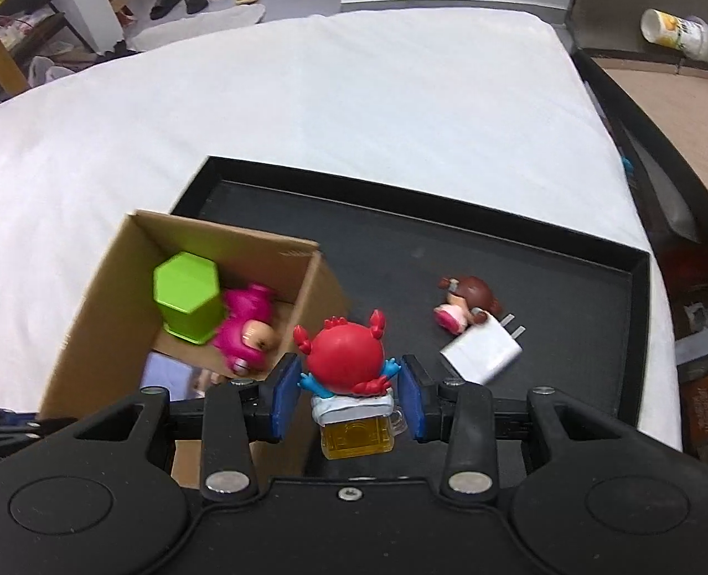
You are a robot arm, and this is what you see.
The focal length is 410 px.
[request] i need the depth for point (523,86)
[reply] ~0.423 m.
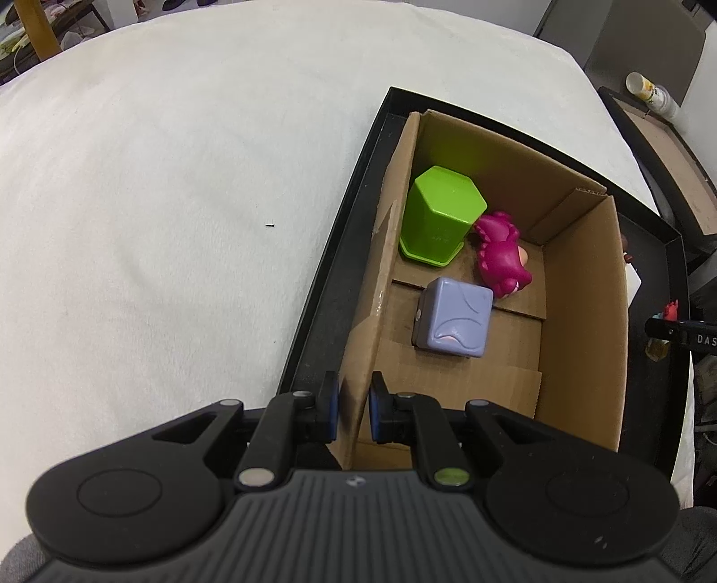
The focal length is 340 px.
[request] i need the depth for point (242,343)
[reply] ~0.220 m.
